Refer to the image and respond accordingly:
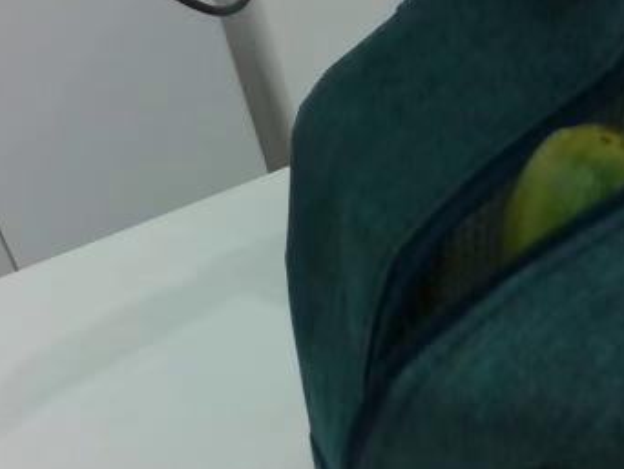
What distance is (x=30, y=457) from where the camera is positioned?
531mm

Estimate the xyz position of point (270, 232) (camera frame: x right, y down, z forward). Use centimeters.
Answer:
(-2.6, -0.1, 71.0)

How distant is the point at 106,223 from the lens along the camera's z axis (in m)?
1.638

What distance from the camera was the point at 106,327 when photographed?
2.111 ft

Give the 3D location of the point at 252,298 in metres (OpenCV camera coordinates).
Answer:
(-0.034, 0.036, 0.630)

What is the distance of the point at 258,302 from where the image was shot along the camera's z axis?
62.6cm

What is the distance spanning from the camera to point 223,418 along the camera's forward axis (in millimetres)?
518

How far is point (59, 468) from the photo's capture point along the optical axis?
1.690 ft

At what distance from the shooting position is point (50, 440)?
54.1cm

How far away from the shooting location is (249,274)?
661 millimetres

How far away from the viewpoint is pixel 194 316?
62.9 cm

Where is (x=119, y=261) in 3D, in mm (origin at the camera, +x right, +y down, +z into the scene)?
(-127, 18, 731)
